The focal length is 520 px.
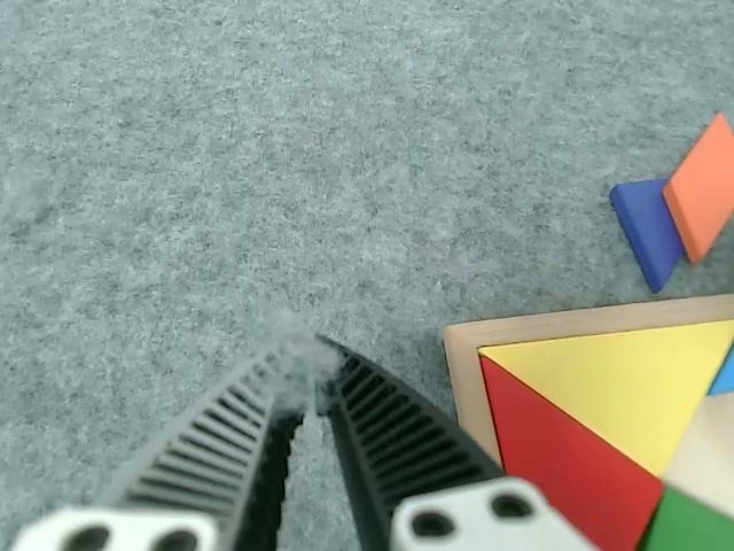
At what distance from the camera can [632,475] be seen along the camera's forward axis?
0.16 meters

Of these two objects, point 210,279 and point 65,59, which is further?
point 65,59

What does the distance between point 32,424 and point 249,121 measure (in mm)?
137

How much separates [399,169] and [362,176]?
0.051 ft

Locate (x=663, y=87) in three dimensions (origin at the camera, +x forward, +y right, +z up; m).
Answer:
(0.247, 0.145, 0.086)

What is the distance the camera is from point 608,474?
15.6 cm

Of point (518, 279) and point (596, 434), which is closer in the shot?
point (596, 434)

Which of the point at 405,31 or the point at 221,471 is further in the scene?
the point at 405,31

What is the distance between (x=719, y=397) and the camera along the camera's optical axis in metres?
0.17

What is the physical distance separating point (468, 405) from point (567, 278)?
6.5 cm

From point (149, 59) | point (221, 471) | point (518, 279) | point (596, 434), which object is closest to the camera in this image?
point (221, 471)

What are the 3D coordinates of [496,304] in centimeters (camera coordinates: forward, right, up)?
(19.0, 5.1, -1.3)

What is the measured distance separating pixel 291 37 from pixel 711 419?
22.4cm

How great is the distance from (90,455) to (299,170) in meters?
0.12

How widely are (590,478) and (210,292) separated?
0.14 metres

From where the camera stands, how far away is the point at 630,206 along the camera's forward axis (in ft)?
0.67

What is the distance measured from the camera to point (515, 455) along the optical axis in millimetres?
159

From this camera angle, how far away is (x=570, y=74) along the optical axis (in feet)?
0.81

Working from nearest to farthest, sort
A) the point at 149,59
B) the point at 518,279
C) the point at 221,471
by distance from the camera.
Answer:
the point at 221,471
the point at 518,279
the point at 149,59

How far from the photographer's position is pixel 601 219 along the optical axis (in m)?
0.21

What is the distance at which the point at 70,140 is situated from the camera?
21.2 cm

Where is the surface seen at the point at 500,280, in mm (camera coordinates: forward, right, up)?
(194, 54, -4)

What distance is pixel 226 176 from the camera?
0.21m
